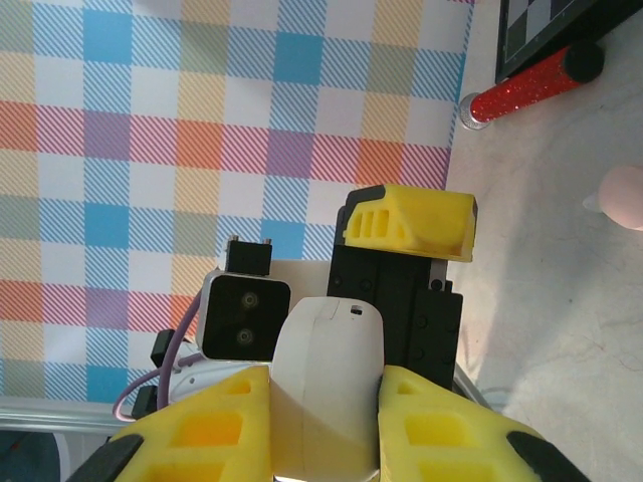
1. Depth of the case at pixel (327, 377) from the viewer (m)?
0.083
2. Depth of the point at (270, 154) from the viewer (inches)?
30.1
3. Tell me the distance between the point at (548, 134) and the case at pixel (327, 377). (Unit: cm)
45.2
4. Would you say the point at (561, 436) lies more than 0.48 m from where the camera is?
nope
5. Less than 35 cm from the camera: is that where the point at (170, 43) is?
nope
